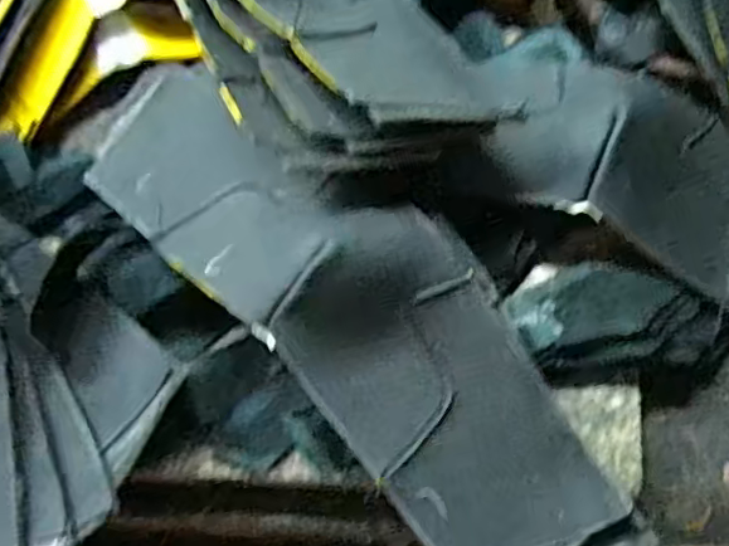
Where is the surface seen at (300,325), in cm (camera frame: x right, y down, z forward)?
(-2.3, 2.3, 30.6)

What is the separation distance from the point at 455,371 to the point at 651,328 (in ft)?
0.305

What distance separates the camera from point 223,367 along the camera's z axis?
33.8 centimetres

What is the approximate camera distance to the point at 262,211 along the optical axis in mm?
348

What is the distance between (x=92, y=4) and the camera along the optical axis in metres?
0.420

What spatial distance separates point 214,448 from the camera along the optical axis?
1.100ft

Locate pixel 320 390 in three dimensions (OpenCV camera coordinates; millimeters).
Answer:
(-15, 50, 303)

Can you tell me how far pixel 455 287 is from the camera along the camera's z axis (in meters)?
0.312

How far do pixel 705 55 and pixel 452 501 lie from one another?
26.5 centimetres

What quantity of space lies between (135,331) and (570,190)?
0.212 meters

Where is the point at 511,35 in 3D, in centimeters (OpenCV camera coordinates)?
(8.7, -13.3, 41.2)

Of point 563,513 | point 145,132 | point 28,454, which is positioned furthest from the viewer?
point 145,132

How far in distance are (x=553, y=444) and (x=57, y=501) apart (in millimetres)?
213

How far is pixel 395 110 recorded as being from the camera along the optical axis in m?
0.301

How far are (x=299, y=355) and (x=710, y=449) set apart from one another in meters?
0.194

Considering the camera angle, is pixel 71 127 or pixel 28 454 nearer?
pixel 28 454

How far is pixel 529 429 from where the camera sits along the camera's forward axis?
11.76 inches

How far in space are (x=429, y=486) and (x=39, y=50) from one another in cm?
30.6

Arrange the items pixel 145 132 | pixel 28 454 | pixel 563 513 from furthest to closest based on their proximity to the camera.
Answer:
pixel 145 132, pixel 28 454, pixel 563 513

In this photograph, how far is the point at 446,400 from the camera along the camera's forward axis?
0.304 metres

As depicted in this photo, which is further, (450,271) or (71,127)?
(71,127)

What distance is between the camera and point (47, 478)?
1.089 ft

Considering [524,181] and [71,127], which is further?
[71,127]
